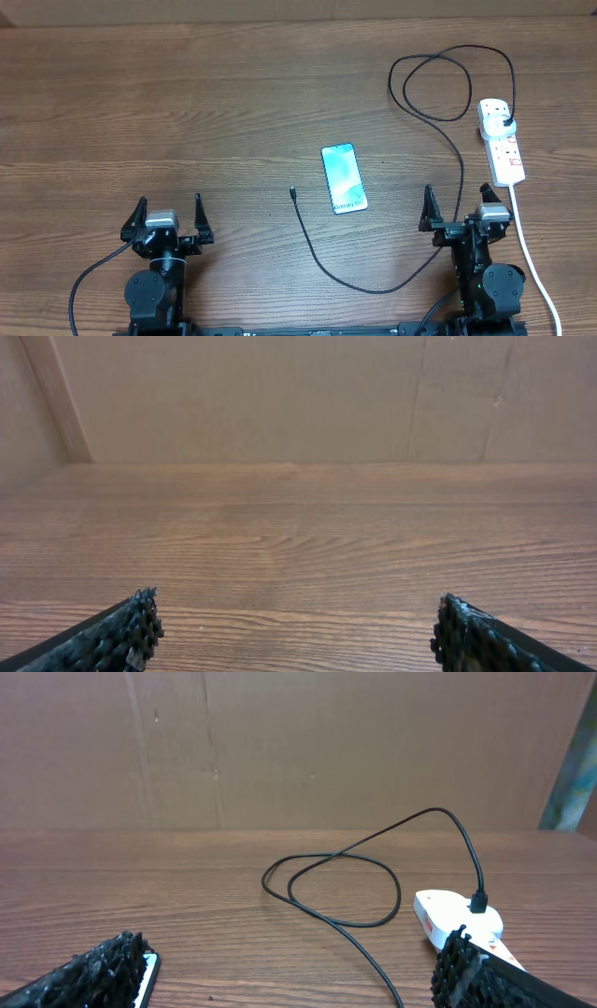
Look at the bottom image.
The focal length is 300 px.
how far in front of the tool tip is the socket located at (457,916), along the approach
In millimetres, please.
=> 173 mm
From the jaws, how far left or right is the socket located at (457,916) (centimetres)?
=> 16.2 cm right
